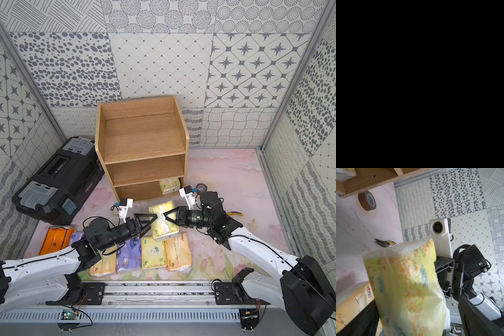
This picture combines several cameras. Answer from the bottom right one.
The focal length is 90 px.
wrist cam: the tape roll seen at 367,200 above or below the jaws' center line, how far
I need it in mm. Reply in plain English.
83 millimeters up in the tool frame.

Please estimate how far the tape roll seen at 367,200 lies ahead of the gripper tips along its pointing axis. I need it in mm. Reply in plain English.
Estimated 284 millimeters.

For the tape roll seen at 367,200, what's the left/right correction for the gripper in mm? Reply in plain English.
Something like 173 millimeters left.

